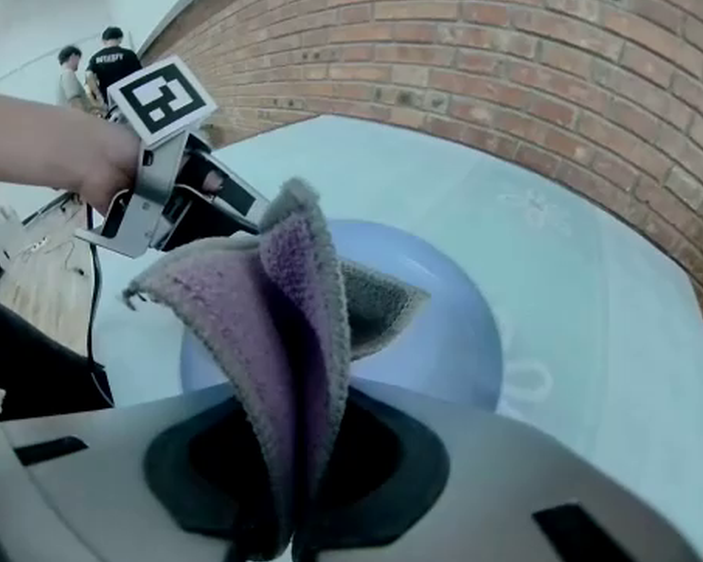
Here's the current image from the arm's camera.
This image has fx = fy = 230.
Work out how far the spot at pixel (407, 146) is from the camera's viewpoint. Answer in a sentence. I'd estimate 49.8 centimetres.
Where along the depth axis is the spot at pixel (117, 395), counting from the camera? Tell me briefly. Roughly 13.0 centimetres from the viewpoint.
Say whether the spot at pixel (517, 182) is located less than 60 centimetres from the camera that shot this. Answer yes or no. yes
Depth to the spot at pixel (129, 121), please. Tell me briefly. Looks like 9.1 centimetres.
